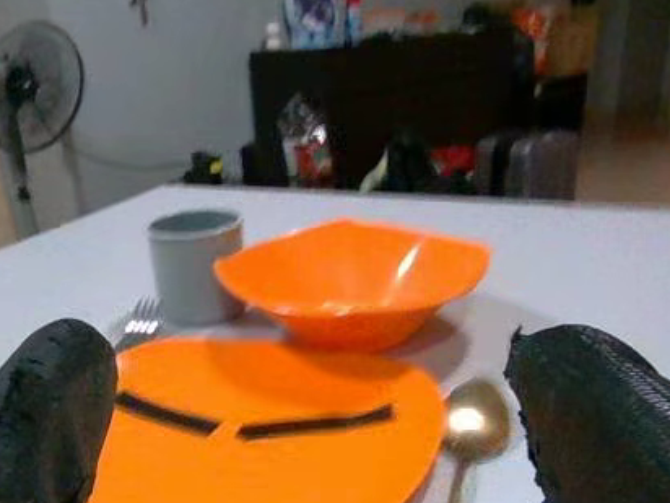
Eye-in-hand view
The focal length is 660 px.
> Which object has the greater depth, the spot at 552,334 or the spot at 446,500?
spot at 446,500
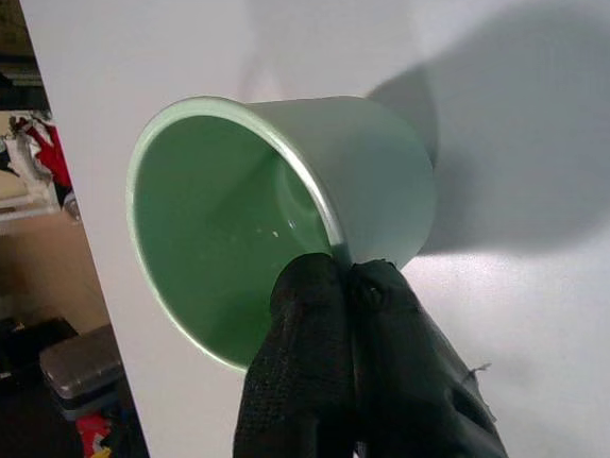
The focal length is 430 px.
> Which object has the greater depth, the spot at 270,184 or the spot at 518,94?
spot at 270,184
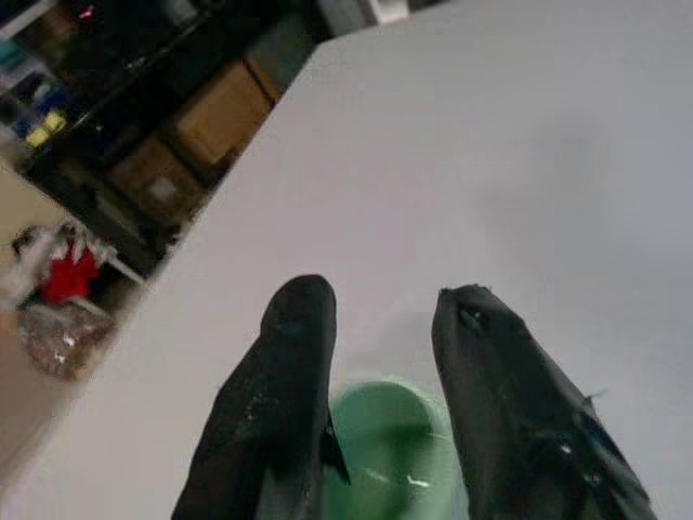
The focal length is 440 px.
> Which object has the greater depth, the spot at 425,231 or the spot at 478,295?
spot at 425,231
